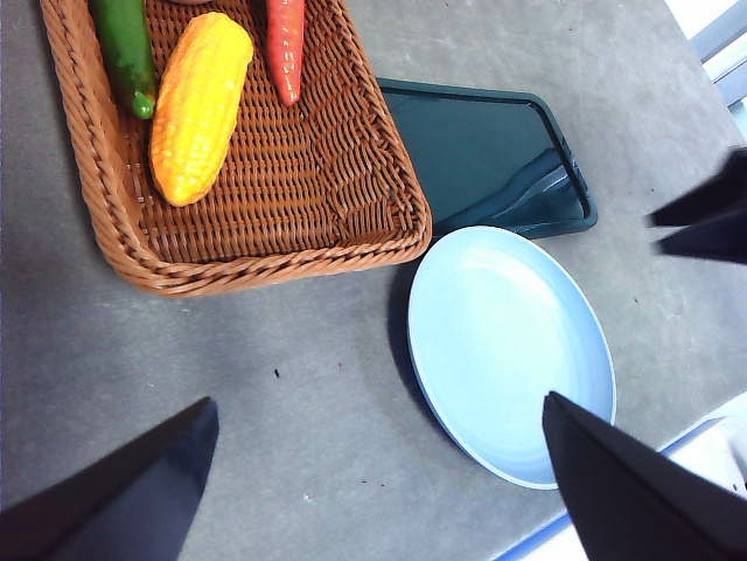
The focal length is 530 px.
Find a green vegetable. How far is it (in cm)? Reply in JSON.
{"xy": [126, 53], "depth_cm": 31.8}
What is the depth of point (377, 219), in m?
0.36
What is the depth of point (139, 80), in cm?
31.0
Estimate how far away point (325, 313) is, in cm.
35.9
